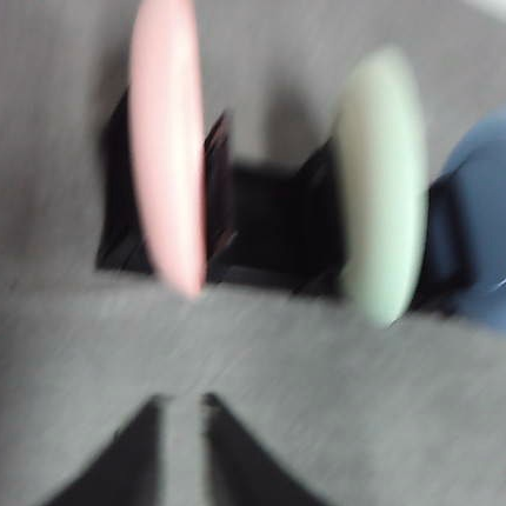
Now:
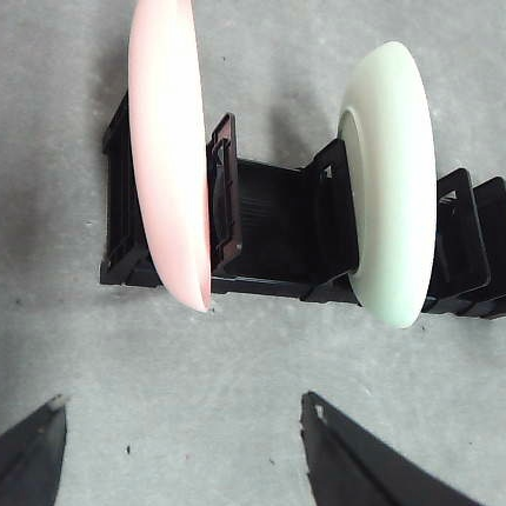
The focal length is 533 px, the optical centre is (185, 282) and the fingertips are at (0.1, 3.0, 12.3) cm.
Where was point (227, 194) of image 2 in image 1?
[222, 188]
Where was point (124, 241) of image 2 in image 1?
[120, 229]
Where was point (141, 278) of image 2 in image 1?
[136, 265]
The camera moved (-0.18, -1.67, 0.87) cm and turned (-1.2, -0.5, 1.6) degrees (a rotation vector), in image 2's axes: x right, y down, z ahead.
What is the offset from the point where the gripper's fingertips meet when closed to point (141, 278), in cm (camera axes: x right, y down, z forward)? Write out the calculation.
Same point in image 1: (136, 265)
Lens distortion: small
Corrected for the turn = (136, 265) rotated by (1.2, 0.5, -1.6) degrees = (140, 255)
Parallax in y = 255 - 278 = -23 px
Pixels from centre = 255 - 282 = -27 px
Depth = (focal length * move down - pixels from centre * move ahead) / parallax = (533 * (-1.67) - (-27) * 0.87) / (-23) = (-890.11 - (-23.49)) / (-23) = -866.62 / (-23) = 37.7 cm
Right of the camera = (x - centre x) * depth / focal length = (141 - 185) * 37.7 / 533 = -3.1 cm
Down from the camera = (y - centre y) * depth / focal length = (278 - 282) * 37.7 / 533 = -0.3 cm
Offset = (right, down, depth) - fingertips = (-3.1, -0.3, 37.7) - (0.1, 3.0, 12.3) = (-3.2, -3.3, 25.4) cm
Is that point where the fingertips would close? no
